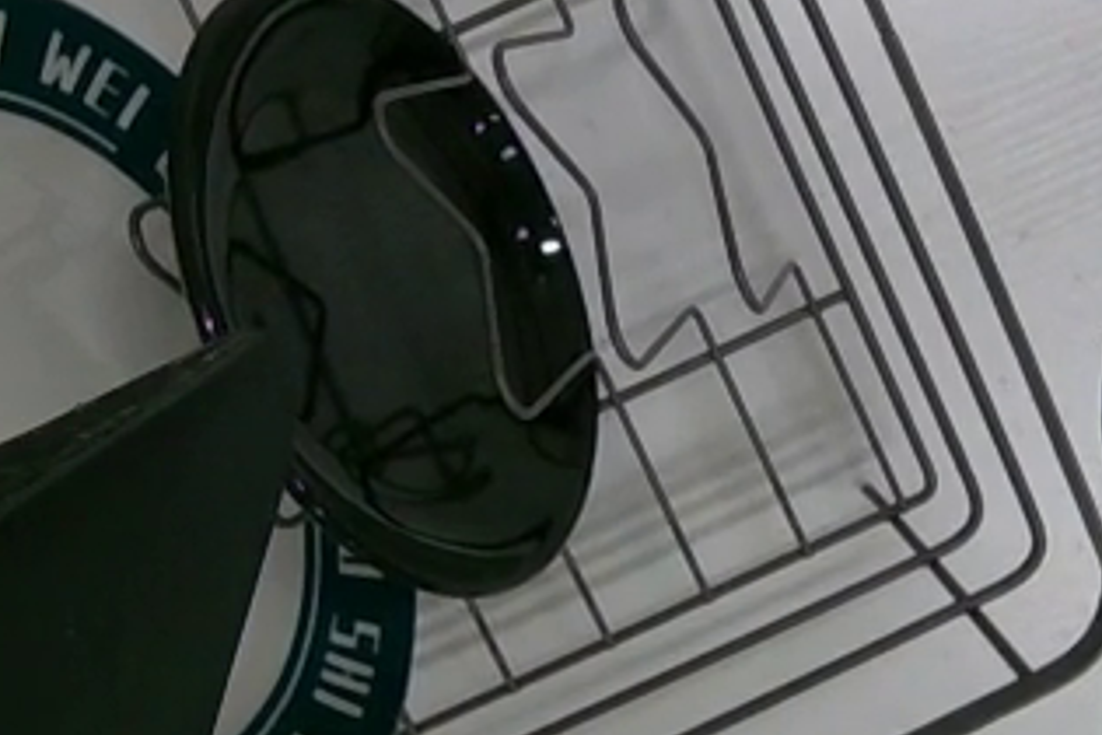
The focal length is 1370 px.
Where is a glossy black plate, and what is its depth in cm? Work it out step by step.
Location: (365, 281)
Endpoints: (222, 2), (552, 559)
Size in the image = √((552 - 222)² + (559 - 2)²) = 647 px
Actual size ≈ 14.6 cm
Depth = focal length · actual size / size in the image = 1370 · 14.6 / 647 = 30.9 cm
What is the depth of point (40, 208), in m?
0.303
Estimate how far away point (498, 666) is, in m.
0.393
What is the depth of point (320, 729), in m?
0.306
